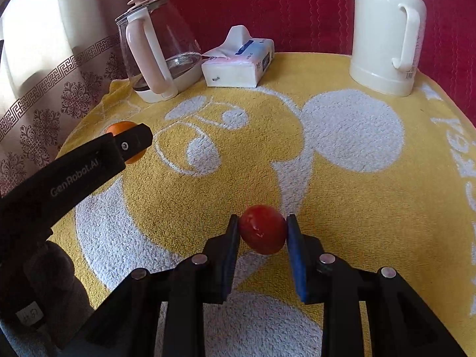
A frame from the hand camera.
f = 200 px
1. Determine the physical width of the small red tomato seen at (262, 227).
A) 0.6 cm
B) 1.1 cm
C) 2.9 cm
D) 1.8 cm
C
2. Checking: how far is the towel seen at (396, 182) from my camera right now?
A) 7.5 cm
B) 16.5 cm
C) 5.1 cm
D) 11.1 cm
B
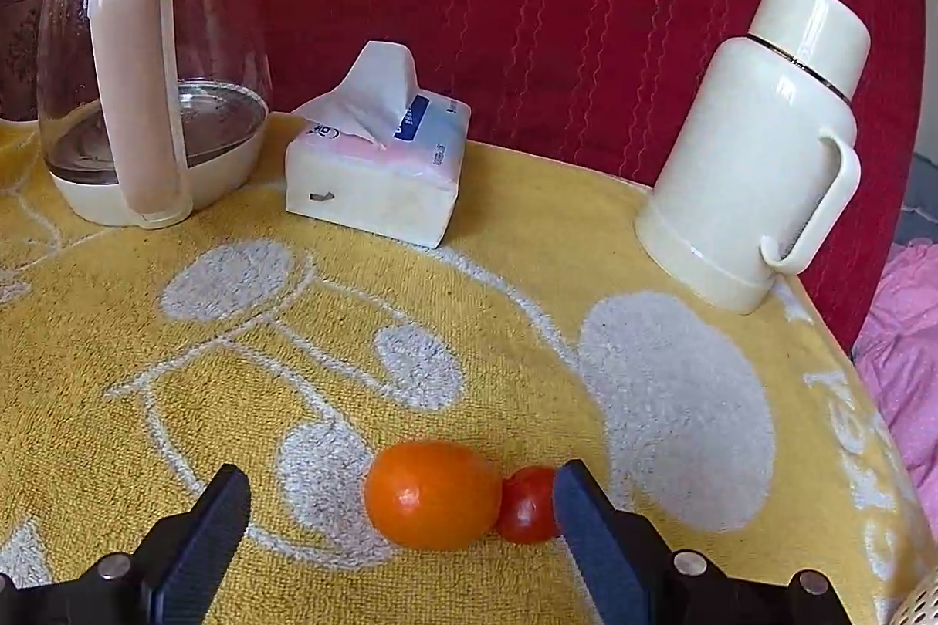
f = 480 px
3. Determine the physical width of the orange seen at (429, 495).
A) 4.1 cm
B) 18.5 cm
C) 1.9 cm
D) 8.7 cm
A
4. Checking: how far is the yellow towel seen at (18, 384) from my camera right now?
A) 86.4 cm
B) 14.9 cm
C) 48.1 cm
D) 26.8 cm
B
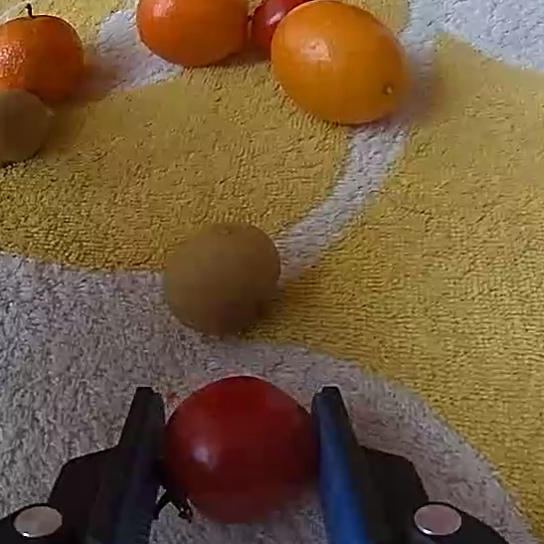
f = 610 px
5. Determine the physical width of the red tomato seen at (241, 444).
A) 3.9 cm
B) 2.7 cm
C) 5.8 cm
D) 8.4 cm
B
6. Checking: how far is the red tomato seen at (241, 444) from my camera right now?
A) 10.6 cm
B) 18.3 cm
A
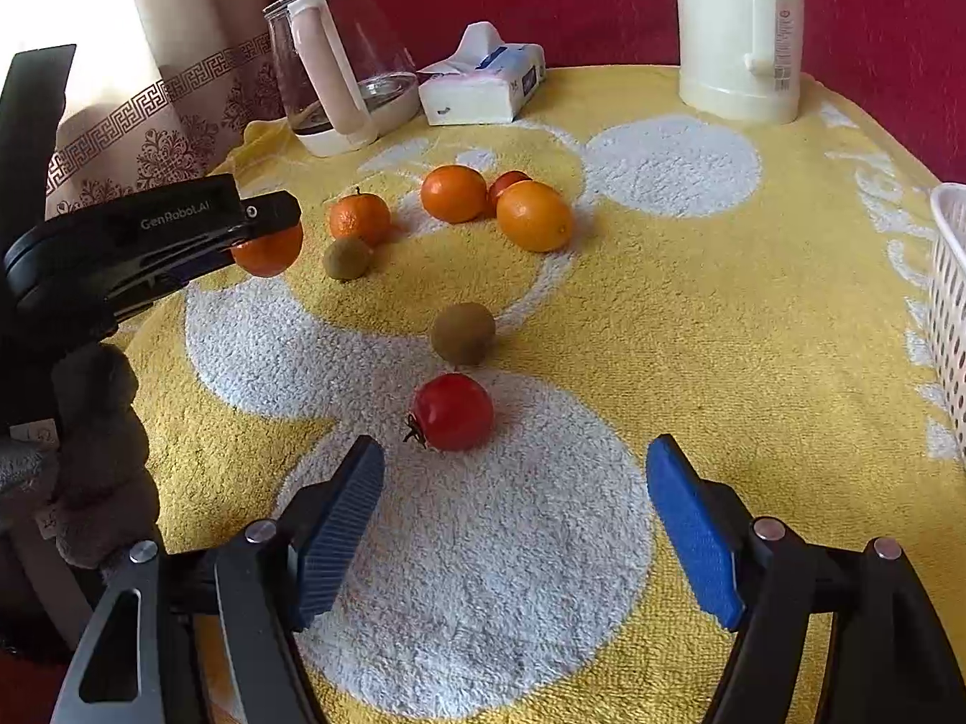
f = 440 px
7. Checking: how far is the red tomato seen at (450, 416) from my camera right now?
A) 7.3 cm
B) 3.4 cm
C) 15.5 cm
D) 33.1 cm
C
